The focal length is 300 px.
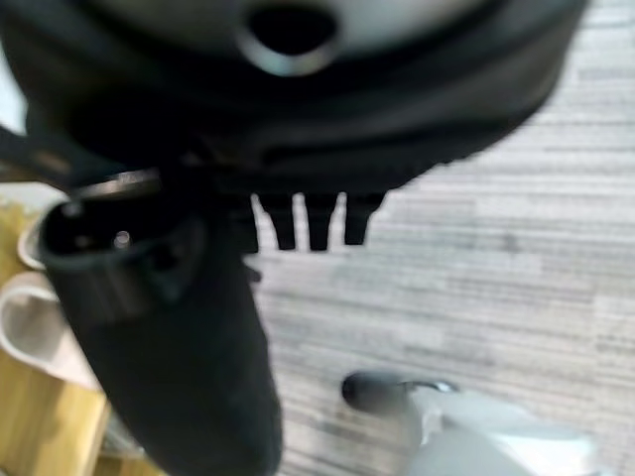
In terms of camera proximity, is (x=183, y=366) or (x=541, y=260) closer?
(x=183, y=366)

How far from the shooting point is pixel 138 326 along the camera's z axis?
0.061 meters

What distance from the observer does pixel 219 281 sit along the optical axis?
71 mm

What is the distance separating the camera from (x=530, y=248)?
51.2 centimetres

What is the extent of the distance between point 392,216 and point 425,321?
8.36 inches

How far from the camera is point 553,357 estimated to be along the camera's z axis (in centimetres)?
45.9

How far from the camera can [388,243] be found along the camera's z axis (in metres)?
0.591

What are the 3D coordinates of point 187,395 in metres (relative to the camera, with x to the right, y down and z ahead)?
(-0.032, 0.036, 0.073)

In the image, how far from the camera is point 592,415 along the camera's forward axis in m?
0.424

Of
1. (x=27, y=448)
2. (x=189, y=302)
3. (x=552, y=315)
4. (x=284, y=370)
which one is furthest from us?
(x=284, y=370)

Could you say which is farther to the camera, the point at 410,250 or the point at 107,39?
the point at 410,250

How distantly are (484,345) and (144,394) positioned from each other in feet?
1.783

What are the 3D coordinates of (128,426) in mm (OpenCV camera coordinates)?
(-49, 47, 78)

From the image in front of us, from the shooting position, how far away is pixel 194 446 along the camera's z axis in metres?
0.083

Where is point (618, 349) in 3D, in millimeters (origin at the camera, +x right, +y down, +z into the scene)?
(449, 151, 435)

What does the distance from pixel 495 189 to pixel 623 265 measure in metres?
0.222

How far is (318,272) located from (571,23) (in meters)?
0.581

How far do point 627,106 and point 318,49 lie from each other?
2.493ft

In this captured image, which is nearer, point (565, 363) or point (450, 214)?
point (565, 363)

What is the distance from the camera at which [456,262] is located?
54.2 centimetres

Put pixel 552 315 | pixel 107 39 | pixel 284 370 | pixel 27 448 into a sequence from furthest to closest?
pixel 284 370 > pixel 552 315 > pixel 27 448 > pixel 107 39

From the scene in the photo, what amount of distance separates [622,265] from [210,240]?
64.1 cm

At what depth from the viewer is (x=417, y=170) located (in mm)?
67
